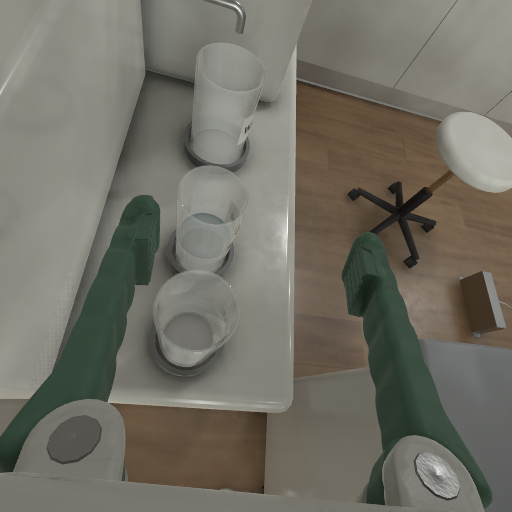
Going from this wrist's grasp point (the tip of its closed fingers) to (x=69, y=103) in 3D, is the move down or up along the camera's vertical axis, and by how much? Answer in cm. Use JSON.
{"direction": "up", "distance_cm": 12.9}

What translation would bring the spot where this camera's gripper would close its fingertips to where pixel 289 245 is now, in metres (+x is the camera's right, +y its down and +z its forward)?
(0.053, -0.008, 0.324)

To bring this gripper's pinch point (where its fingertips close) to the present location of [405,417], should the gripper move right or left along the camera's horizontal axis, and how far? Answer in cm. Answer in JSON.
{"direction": "right", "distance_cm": 4.1}

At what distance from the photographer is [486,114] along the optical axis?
191.6 cm

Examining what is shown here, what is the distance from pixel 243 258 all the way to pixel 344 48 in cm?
163.3

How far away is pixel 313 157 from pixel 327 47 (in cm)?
56.1

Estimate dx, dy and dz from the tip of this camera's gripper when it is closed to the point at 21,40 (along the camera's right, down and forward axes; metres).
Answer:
(-0.160, -0.138, 0.039)

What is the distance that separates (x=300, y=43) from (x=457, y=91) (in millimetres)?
946

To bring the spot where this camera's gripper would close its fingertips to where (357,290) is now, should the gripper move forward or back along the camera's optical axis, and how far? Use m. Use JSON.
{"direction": "back", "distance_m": 0.027}

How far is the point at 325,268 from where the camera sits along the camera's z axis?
1.386 metres

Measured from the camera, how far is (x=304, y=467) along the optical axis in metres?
0.690

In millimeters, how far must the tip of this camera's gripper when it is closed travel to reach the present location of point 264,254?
305

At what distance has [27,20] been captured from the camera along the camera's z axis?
0.223 metres

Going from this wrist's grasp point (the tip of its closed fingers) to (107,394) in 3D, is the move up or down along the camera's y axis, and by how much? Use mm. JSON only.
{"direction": "down", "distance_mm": 48}

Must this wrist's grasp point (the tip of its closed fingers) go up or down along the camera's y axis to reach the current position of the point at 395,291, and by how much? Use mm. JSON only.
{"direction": "down", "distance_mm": 24}

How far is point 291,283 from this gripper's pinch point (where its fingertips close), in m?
0.309

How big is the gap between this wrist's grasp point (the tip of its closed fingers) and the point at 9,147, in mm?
177

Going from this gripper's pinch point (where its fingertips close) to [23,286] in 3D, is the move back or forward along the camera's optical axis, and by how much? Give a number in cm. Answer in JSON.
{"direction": "forward", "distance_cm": 7.9}

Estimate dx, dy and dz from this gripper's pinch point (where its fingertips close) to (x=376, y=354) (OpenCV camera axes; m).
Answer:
(0.045, 0.045, -0.059)

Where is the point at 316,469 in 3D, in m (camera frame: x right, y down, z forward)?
(0.122, 0.430, 0.637)
